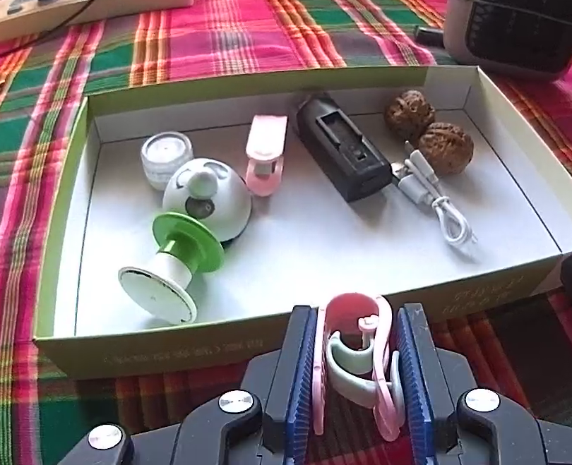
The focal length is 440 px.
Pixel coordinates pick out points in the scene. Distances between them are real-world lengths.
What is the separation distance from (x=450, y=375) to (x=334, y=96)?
0.638ft

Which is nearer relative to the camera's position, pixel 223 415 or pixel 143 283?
pixel 223 415

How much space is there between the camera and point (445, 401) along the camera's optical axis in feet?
0.250

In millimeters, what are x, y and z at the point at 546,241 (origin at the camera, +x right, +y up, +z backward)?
(136, -6, -200)

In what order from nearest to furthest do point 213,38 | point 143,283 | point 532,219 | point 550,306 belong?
1. point 143,283
2. point 550,306
3. point 532,219
4. point 213,38

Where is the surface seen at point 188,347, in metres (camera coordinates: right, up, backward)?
(-0.034, -0.039, -0.142)

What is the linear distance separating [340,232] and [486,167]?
103 mm

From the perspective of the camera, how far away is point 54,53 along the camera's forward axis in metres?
0.323

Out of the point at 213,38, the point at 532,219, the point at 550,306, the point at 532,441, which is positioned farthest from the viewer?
the point at 213,38

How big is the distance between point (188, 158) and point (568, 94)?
31.0cm

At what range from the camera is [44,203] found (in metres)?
0.214

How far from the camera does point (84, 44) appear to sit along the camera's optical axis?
33.0 cm

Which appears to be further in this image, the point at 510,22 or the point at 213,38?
the point at 213,38

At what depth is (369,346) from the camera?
0.110m

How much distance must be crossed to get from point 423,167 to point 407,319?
0.123 metres

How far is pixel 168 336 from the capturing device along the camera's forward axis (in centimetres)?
13.4

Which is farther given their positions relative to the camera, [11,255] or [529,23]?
[529,23]

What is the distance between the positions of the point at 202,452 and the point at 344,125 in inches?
7.27

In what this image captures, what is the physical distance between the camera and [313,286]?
185mm

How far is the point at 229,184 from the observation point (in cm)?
19.8

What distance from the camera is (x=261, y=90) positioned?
23.4cm

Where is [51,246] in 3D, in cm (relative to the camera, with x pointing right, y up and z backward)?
(-9.4, -0.7, -15.5)

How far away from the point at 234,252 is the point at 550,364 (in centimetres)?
15.0
